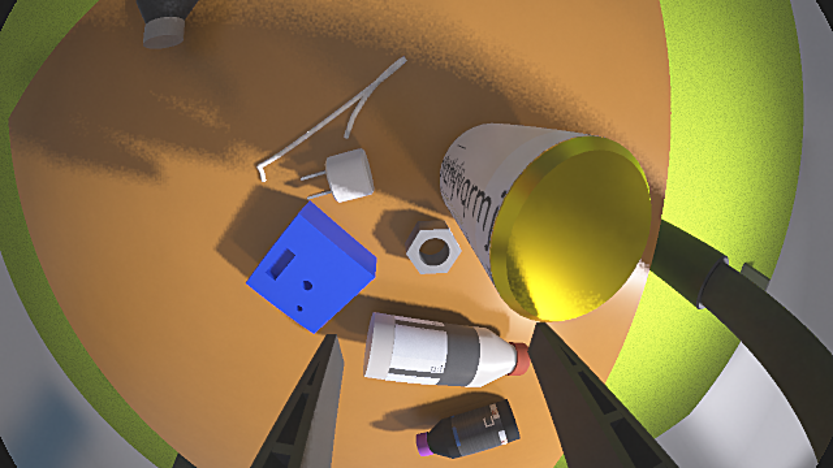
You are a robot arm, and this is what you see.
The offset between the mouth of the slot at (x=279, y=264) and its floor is 0.5cm.
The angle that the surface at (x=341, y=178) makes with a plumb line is 89 deg.
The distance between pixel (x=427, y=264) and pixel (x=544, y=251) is 11.2cm.
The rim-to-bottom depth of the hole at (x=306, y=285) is 0.6cm.
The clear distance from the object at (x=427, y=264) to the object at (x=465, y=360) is 3.9cm.
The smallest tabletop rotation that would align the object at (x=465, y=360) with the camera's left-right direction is 15 deg.
